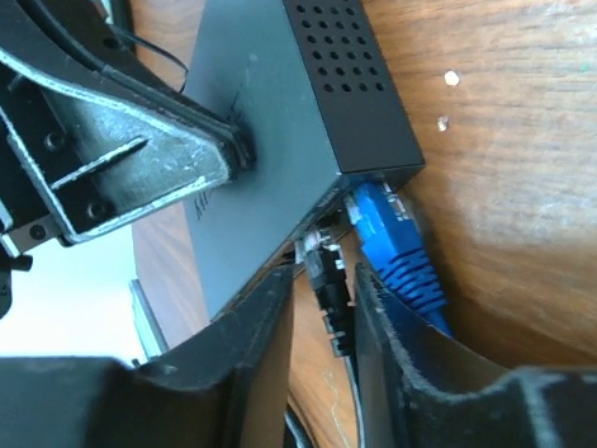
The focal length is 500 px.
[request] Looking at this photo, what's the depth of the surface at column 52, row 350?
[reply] Depth: 77.6cm.
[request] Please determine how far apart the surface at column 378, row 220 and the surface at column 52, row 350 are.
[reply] The distance is about 78.8cm.
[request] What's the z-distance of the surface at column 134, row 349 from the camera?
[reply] Around 83.6cm.
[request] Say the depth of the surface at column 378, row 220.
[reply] It's roughly 12.0cm from the lens.
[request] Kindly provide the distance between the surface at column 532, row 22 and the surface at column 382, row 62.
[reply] About 4.7cm.
